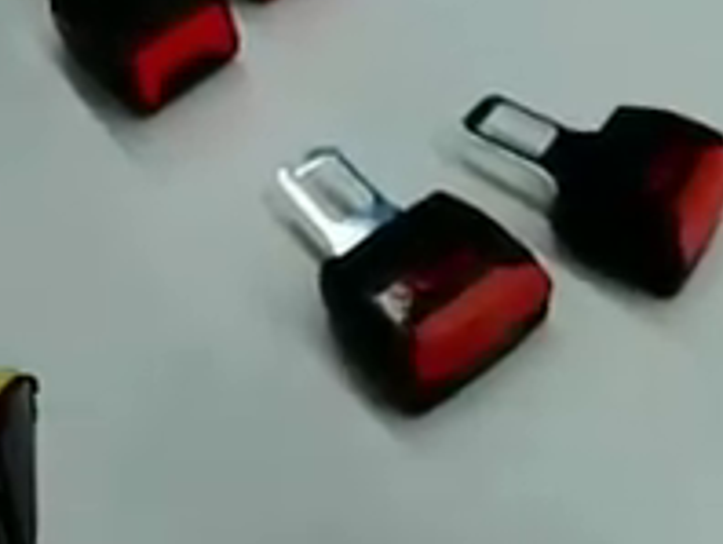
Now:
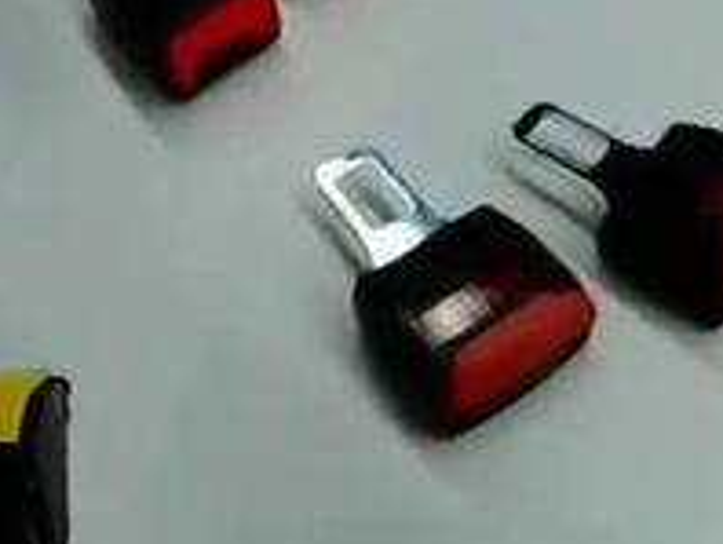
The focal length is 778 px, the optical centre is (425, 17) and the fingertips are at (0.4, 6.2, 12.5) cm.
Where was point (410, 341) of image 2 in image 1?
[376, 323]
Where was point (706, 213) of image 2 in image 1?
[651, 189]
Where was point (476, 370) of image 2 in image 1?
[438, 347]
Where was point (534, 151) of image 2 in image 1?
[486, 140]
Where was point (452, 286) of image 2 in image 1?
[412, 270]
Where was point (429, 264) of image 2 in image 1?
[388, 250]
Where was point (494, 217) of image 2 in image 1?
[450, 201]
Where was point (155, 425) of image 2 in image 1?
[127, 422]
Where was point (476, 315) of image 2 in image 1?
[436, 296]
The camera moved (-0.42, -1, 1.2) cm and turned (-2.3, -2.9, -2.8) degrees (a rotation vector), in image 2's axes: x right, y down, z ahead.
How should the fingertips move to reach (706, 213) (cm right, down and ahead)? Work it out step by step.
In image 1: (651, 189)
Lens distortion: too large to triangulate
Depth by eye ≈ 20.1 cm
Right of the camera ≈ 7.8 cm
Down from the camera ≈ 5.4 cm
Offset = (right, down, depth) − fingertips = (7.8, 5.4, 20.1) − (0.4, 6.2, 12.5) = (7.4, -0.8, 7.6) cm
Between the fingers? no
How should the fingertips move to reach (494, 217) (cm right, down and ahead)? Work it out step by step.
In image 1: (450, 201)
Lens distortion: small
With the camera's turn undone = (450, 201) rotated by (2.3, 2.9, 2.8) degrees = (481, 171)
Disparity in y = 171 − 217 = -46 px
Pixels from centre = 171 − 17 = 154 px
Depth = (focal length × move down − pixels from centre × move ahead) / disparity = (778 × (-1) − 154 × 1.2) / (-46) = (-778 − 184.8) / (-46) = -962.8 / (-46) = 20.9 cm
Right of the camera = (x − centre x) × depth / focal length = (494 − 425) × 20.9 / 778 = 1.9 cm
Down from the camera = (y − centre y) × depth / focal length = (217 − 17) × 20.9 / 778 = 5.4 cm
Offset = (right, down, depth) − fingertips = (1.9, 5.4, 20.9) − (0.4, 6.2, 12.5) = (1.5, -0.8, 8.4) cm
Between the fingers? no
